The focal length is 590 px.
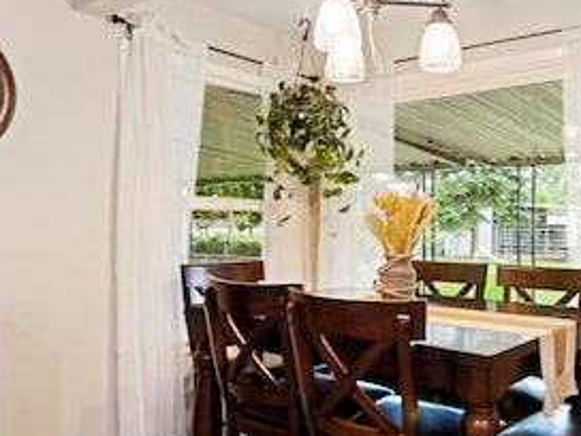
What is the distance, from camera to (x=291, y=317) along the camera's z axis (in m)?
1.69

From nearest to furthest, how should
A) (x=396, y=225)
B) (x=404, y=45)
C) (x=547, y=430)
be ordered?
(x=547, y=430), (x=396, y=225), (x=404, y=45)

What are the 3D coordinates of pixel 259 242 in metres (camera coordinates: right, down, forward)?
(-0.15, 0.15, 3.65)

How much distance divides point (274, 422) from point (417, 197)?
959 millimetres

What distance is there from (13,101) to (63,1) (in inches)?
19.8

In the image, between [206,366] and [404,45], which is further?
[404,45]

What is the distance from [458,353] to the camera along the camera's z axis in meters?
1.57

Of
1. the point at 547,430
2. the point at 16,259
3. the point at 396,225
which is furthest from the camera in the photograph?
the point at 16,259

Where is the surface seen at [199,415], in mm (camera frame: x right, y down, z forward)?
(-348, 825, 2563)

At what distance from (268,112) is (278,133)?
0.20 metres

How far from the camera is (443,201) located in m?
3.38

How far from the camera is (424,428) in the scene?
1735 mm

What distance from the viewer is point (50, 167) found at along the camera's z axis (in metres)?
2.80

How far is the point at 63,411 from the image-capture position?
2.82m

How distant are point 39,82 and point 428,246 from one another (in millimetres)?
2093

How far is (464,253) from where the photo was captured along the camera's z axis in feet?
10.7

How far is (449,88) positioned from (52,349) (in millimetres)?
2248

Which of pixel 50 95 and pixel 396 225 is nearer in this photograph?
pixel 396 225

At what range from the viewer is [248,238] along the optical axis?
3.62 m

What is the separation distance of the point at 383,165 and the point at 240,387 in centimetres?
166

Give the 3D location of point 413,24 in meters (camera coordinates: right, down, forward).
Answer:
(0.70, -1.08, 3.25)

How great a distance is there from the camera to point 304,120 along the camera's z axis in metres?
3.32

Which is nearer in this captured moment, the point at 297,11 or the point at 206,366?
the point at 206,366
